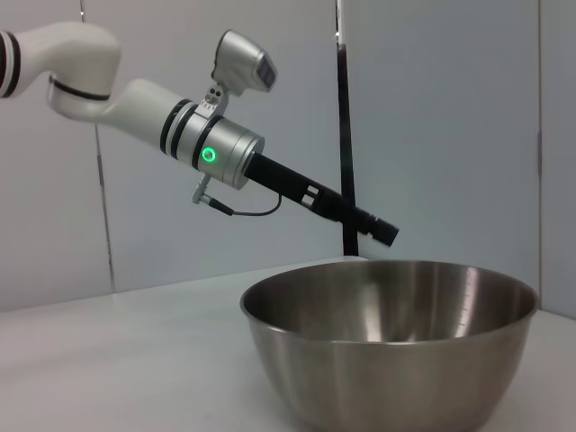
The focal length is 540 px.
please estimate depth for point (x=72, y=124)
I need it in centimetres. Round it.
77cm
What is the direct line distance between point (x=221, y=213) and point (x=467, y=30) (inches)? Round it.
18in
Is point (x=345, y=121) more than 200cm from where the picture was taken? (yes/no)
No
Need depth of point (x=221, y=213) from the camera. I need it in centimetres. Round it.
89cm
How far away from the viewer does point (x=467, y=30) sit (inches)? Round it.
27in
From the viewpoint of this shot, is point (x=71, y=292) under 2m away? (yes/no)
Yes
